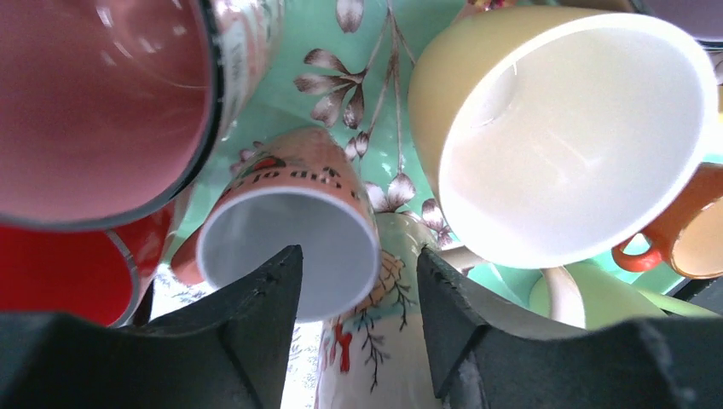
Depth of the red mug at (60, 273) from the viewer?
16.7 cm

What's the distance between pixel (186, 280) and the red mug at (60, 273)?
5.9 cm

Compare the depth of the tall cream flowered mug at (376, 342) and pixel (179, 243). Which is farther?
Pixel (179, 243)

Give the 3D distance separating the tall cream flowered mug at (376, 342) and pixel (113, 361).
10.2 cm

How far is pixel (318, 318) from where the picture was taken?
15.0 cm

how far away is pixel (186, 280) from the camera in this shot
16.7 cm

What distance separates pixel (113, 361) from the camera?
4.4 cm

